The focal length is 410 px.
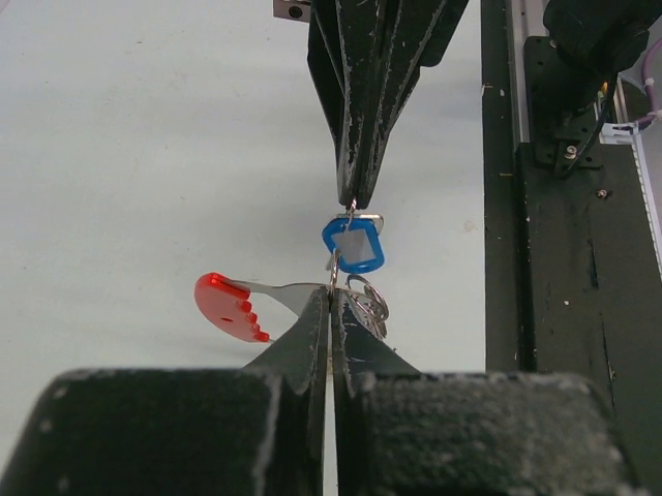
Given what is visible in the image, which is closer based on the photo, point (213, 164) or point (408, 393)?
point (408, 393)

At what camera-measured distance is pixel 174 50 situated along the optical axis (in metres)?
0.548

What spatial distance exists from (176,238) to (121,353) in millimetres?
125

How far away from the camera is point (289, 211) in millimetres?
433

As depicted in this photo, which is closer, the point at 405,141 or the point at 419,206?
the point at 419,206

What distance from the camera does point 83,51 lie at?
0.556 meters

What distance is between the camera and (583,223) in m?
0.402

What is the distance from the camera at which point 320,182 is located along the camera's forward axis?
44.7cm

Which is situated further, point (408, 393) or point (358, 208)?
point (358, 208)

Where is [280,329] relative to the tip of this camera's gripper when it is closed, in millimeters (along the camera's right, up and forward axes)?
(-49, -55, 230)

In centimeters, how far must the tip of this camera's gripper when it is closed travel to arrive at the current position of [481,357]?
26.0

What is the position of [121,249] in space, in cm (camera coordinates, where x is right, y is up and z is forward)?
(-22.6, 0.2, 42.6)

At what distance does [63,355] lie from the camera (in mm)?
382

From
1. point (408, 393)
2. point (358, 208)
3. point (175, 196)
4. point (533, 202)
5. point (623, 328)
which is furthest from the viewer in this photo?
point (175, 196)

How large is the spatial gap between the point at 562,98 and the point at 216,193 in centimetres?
39.5

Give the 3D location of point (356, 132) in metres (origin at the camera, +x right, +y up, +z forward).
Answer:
(0.008, 0.041, 0.141)

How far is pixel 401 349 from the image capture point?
365 millimetres

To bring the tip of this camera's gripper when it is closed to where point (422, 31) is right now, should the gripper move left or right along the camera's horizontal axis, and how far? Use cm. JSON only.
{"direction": "right", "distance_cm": 3.1}

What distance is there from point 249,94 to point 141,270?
0.831 feet

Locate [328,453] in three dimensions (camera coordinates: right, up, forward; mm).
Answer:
(-1, -45, 89)

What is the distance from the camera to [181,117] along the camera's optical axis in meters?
0.497

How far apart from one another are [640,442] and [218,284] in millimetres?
352

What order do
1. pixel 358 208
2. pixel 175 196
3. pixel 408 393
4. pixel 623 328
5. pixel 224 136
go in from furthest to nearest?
pixel 224 136 → pixel 175 196 → pixel 623 328 → pixel 358 208 → pixel 408 393

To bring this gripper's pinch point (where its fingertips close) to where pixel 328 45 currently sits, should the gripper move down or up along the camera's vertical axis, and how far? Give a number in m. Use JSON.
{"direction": "up", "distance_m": 0.090}

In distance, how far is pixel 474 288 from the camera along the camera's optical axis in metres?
0.386

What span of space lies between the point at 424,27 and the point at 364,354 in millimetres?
108

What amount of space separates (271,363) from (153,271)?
1.226 feet
